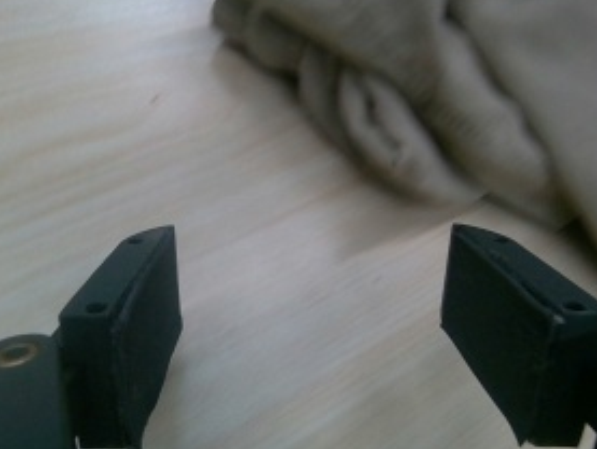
Depth estimate for the surface at (516, 184), please. Tell me briefly.

16.2 cm, roughly.

Is the surface at (516, 337) less than 20 cm away from where the picture was taken? Reply YES or NO.

YES.

is the surface at (507, 232) more distant from the lens than the surface at (501, 437)
Reply YES or NO.

YES.

